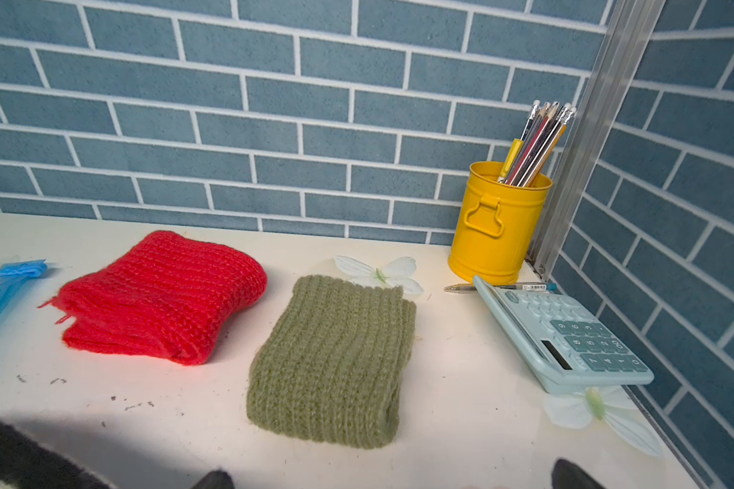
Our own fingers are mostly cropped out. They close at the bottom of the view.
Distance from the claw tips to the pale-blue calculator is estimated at 259 millimeters.
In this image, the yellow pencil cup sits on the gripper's right.
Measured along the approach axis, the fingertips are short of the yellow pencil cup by 297 millimeters.
